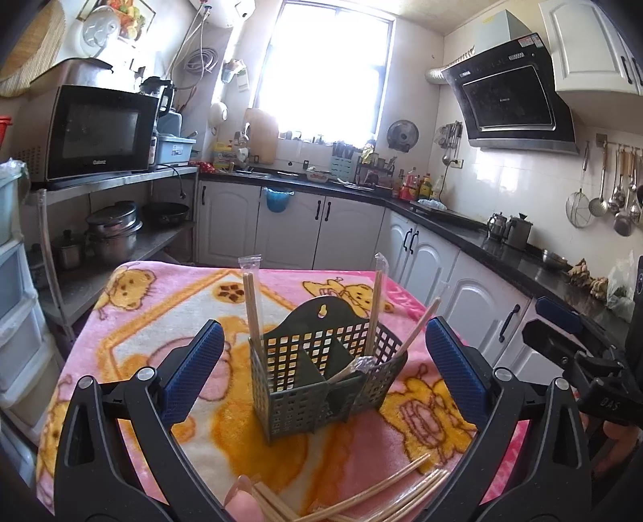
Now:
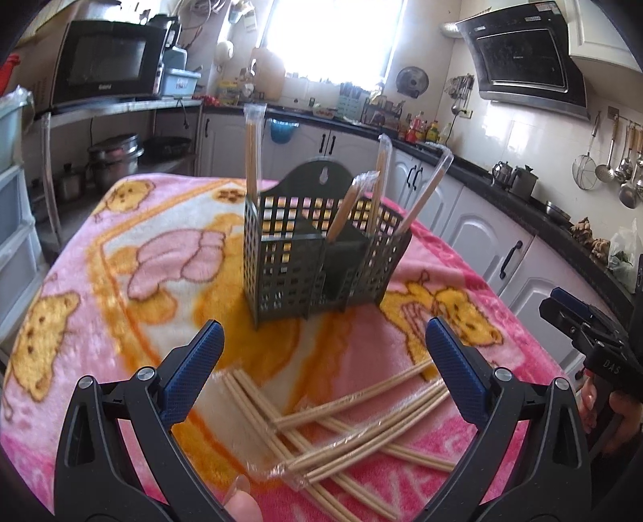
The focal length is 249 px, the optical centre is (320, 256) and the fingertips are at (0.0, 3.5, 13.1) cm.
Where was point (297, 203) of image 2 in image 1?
[298, 340]
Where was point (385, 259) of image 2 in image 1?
[384, 376]
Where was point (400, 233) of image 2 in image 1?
[397, 357]
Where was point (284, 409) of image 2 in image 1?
[300, 511]
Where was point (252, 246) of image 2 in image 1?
[261, 381]
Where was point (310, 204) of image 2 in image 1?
[311, 337]
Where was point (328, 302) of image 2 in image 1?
[332, 417]
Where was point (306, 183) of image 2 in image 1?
[305, 319]
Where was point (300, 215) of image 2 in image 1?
[302, 350]
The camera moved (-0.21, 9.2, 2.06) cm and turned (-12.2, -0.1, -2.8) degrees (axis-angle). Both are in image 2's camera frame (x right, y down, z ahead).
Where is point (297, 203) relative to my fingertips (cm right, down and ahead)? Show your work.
Same point in image 1: (298, 340)
Lens distortion: small
Without the rotation = (298, 340) rotated by (12.2, 0.1, 2.8) degrees = (297, 283)
Shift in y = 283 - 203 = 80 px
Pixels from centre = 283 - 256 = 27 px
Depth = (focal length × move down - pixels from centre × move ahead) / shift = (249 × 9.2 - 27 × 2.06) / 80 = (2290.8 - 55.62) / 80 = 2235.18 / 80 = 27.9 cm
Right of the camera = (x - centre x) × depth / focal length = (297 - 320) × 27.9 / 249 = -2.6 cm
Down from the camera = (y - centre y) × depth / focal length = (203 - 256) × 27.9 / 249 = -5.9 cm
From the fingertips = (right, down, depth) - fingertips = (-2.6, -5.9, 27.9) - (0.0, 3.5, 13.1) = (-2.6, -9.4, 14.8) cm
Would closing now pinch that exact spot? no
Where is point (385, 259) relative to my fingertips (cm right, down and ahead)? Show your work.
Same point in image 1: (384, 376)
Lens distortion: too large to triangulate
Depth by eye ≈ 28.1 cm
Right of the camera ≈ 7.5 cm
Down from the camera ≈ 0.5 cm
From the fingertips = (right, down, depth) - fingertips = (7.5, 0.5, 28.1) - (0.0, 3.5, 13.1) = (7.5, -3.0, 15.0) cm
Would closing now pinch that exact spot? no
